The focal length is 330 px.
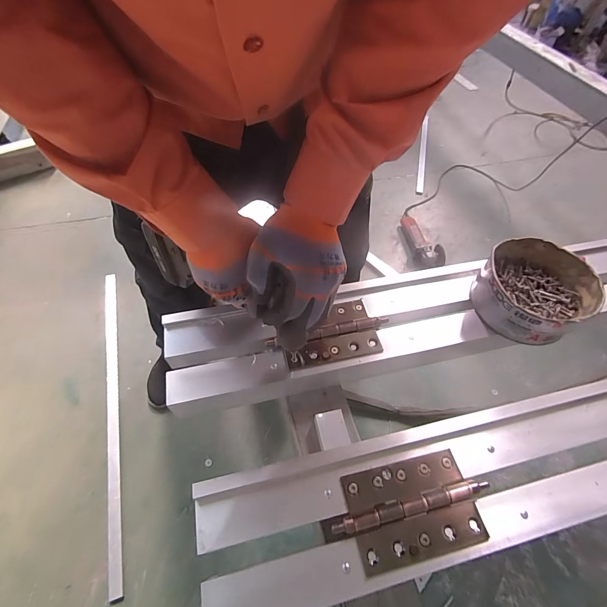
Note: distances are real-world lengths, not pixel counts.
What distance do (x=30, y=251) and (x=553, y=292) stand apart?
1792 millimetres

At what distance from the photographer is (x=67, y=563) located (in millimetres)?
810

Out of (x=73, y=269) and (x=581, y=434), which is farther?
(x=73, y=269)

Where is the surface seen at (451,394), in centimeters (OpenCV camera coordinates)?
(50.3, 30.7, 112.3)

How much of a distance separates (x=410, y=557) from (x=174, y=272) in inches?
17.67

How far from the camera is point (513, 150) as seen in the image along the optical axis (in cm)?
209.3

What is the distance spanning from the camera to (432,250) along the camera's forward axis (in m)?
1.391

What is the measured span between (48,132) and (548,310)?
0.673 metres

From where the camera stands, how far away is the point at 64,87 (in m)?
0.228

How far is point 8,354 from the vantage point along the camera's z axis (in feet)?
3.731

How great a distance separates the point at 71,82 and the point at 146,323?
104.4cm

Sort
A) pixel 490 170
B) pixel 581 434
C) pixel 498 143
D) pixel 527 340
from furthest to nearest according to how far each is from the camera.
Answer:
pixel 498 143 → pixel 490 170 → pixel 527 340 → pixel 581 434

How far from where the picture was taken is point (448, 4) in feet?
0.709

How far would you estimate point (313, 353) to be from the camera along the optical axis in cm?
50.0

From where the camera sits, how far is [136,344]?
113.1cm

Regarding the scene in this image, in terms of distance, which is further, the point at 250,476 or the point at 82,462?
the point at 82,462

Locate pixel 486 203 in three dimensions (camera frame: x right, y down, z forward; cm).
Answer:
(97.5, -53.6, 176.7)

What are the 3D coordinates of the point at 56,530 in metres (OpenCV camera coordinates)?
(-0.632, 0.581, 0.849)

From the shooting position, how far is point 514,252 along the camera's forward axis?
570 millimetres

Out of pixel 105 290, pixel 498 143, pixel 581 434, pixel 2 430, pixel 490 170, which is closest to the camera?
pixel 581 434

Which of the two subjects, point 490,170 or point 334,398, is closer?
point 334,398

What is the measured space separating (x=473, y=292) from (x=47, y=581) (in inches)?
45.53

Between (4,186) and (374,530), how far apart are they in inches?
81.58
